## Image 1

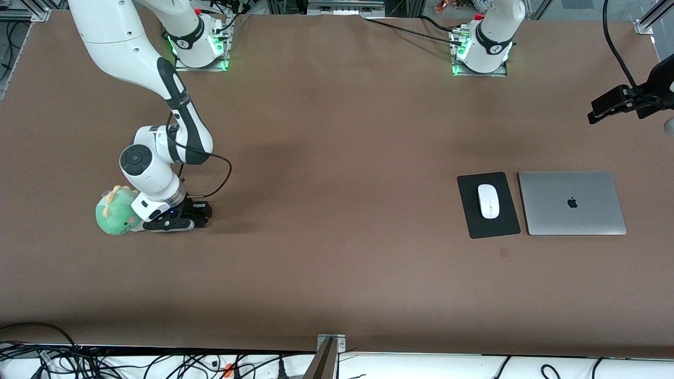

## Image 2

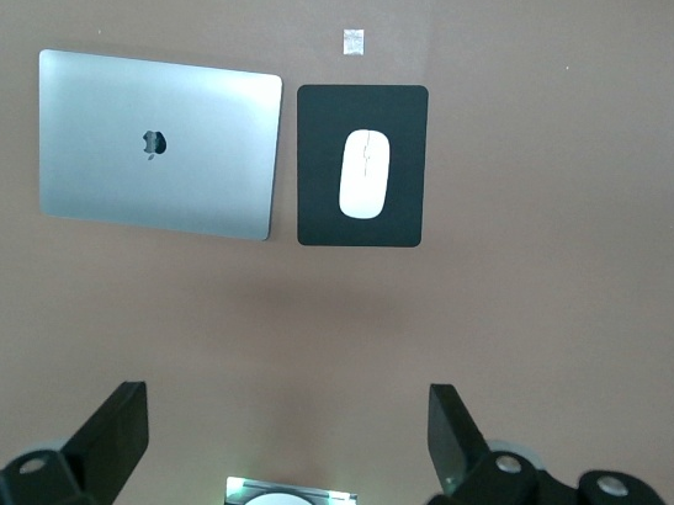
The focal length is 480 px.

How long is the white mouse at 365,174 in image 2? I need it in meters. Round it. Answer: 0.12
